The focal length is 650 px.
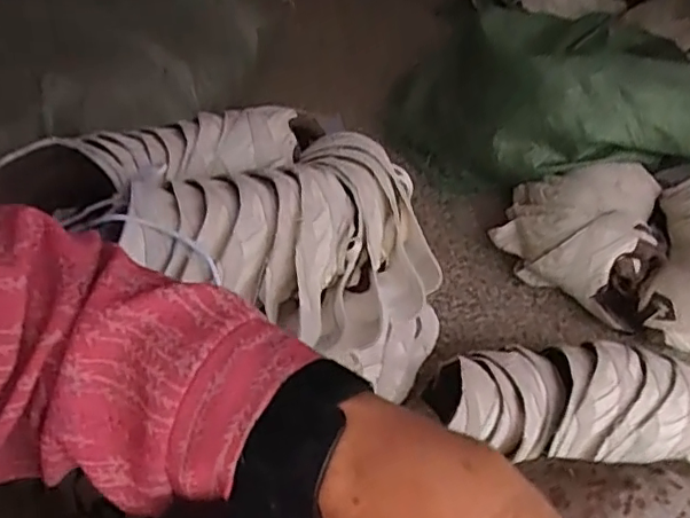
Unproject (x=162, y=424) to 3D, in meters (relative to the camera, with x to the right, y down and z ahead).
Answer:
(-0.065, 0.059, 0.233)

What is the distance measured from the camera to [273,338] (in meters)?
0.247

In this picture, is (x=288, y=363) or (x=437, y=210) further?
(x=437, y=210)

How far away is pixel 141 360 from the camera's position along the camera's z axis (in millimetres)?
238

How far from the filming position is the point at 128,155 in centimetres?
68.1

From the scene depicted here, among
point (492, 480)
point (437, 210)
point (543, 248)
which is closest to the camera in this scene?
point (492, 480)

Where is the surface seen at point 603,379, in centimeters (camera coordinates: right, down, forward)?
(29.5, 13.8, 74.7)

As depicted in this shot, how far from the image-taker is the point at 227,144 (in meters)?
0.724

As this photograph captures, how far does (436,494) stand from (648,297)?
81.3 centimetres

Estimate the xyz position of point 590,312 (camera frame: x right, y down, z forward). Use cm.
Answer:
(36.3, 7.9, 96.7)

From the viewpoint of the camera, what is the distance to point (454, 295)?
1011mm

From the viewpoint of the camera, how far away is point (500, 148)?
1080 millimetres

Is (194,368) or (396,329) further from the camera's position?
(396,329)

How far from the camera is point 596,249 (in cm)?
91.5

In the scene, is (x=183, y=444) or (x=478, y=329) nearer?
(x=183, y=444)

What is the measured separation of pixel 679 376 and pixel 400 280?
0.353 meters

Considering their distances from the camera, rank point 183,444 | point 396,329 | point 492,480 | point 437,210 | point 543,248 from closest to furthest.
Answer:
point 492,480
point 183,444
point 396,329
point 543,248
point 437,210

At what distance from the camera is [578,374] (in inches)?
29.68

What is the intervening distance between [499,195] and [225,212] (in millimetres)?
691

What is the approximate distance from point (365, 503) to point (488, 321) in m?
0.804

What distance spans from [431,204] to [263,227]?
0.647 meters

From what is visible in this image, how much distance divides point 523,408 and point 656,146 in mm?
517

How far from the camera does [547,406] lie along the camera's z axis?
0.732 metres
